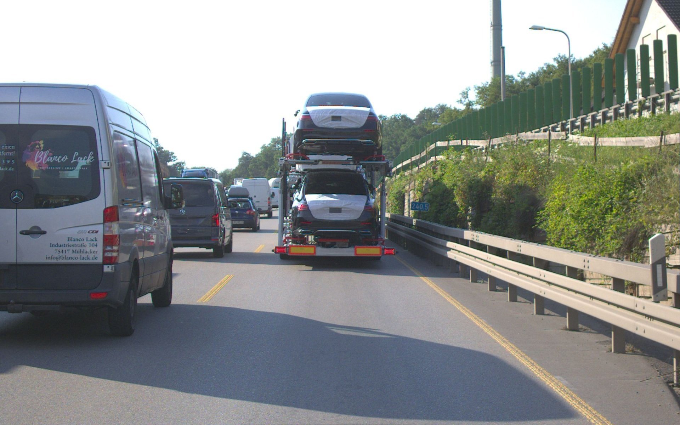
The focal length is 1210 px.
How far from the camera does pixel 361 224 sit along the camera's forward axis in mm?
24808

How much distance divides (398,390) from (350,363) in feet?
5.22

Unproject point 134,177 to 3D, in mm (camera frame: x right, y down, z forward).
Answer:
(-2006, -302, 11992)

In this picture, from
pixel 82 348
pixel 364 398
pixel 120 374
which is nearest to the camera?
pixel 364 398

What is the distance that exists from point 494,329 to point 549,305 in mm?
1878

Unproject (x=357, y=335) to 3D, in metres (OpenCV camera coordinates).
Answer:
(0.22, 1.42, 13.56)

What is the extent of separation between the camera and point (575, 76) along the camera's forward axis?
32.1 metres

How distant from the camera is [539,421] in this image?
27.8 ft

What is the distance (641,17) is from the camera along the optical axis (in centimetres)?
6084

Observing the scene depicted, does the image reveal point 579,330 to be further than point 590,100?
No

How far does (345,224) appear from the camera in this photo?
24729mm

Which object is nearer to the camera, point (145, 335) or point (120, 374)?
point (120, 374)

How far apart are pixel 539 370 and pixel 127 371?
3683 mm

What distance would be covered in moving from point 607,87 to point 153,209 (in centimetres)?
1870

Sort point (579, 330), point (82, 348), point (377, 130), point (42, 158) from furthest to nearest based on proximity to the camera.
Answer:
point (377, 130) → point (579, 330) → point (82, 348) → point (42, 158)

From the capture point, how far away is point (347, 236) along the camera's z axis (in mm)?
25002

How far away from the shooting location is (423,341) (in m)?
13.0

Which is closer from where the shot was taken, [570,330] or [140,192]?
[140,192]

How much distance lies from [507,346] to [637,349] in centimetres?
133

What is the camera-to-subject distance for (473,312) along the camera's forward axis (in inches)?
648

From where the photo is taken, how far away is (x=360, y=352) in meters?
12.0

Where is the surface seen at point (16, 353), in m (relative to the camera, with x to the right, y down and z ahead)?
(-3.08, 1.38, 11.65)

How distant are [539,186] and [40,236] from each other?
14.8 meters
